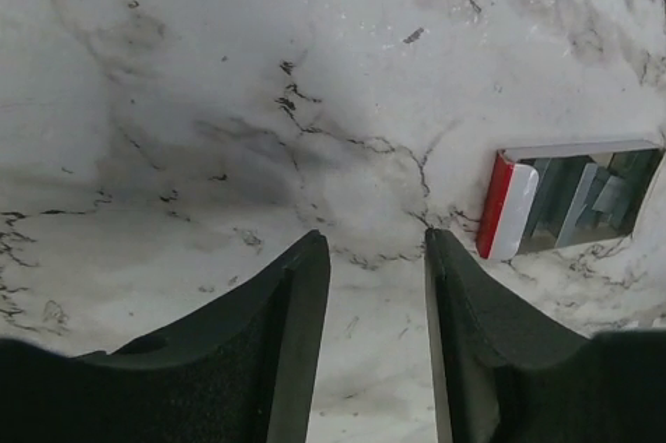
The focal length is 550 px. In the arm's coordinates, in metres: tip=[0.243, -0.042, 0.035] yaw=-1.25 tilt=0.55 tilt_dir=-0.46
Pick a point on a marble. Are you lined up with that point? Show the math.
Marble: pixel (234, 39)
Spot straight below the gripper: (348, 200)
Gap right in the image: about -0.027 m
Gap up in the image: about 0.053 m
Image right, in the arm's axes = (cos(yaw), sin(yaw)) = (cos(-1.25), sin(-1.25)) = (0.315, -0.949)
Image up, in the arm's axes = (-sin(yaw), cos(yaw)) = (0.949, 0.315)
Move = gap right * image right + gap up * image up = -0.027 * (0.315, -0.949) + 0.053 * (0.949, 0.315) = (0.042, 0.042) m
Goal = tip + move = (0.243, -0.042) + (0.042, 0.042) = (0.285, 0.000) m
Length of the move = sqrt(0.042^2 + 0.042^2) = 0.059 m
Lined up (within 0.02 m)? 0.059 >= 0.02, so no
